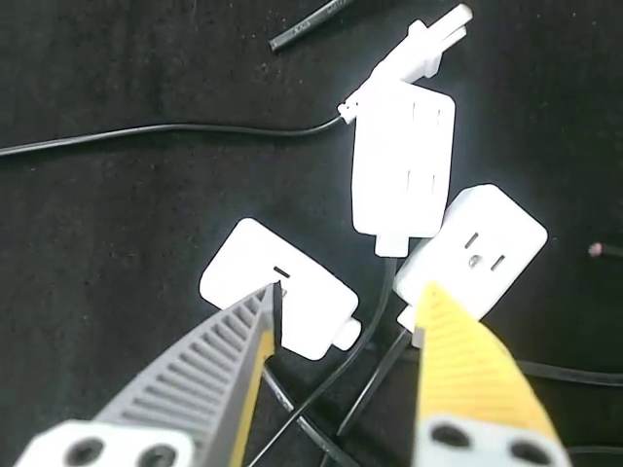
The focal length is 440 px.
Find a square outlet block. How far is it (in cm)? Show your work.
Location: (482, 253)
Endpoints: (430, 240), (499, 298)
Apparent span = √((499 − 430)² + (298 − 240)²) = 90 px
Actual span ≈ 3.0 cm
Distance = focal length × actual span ÷ apparent span = 440 × 3.0 ÷ 90 = 14.7 cm
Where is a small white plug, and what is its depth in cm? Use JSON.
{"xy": [419, 50], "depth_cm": 14.6}
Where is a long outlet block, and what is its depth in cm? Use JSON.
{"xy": [404, 170], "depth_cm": 14.2}
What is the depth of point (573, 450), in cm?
16.9
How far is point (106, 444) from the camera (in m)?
0.07
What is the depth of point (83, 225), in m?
0.16
